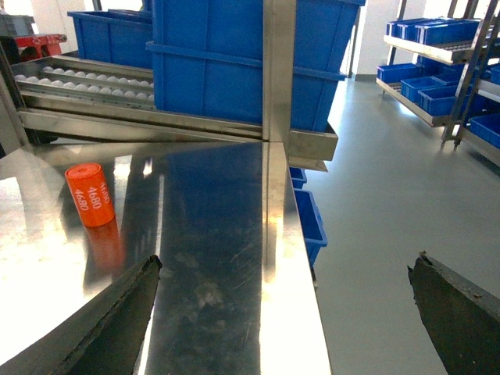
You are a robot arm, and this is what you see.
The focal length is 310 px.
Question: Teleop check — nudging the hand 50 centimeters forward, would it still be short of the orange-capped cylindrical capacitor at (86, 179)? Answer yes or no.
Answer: No

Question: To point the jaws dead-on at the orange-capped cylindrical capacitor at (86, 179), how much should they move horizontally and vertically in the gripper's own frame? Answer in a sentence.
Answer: In the end effector's frame, pointing the fingers straight at the orange-capped cylindrical capacitor at (86, 179) calls for a shift of 24.4 centimeters to the left and 12.6 centimeters down.

